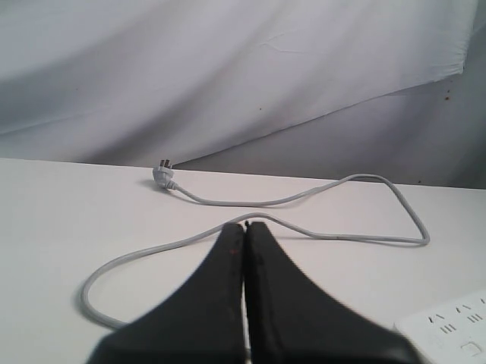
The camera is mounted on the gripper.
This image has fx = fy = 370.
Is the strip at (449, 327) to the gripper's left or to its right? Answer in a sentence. For alignment with the strip at (449, 327), the direction of travel is right.
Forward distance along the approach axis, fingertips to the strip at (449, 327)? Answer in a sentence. Only counting the approach direction, the strip at (449, 327) is forward of the fingertip plane by 193 millimetres.
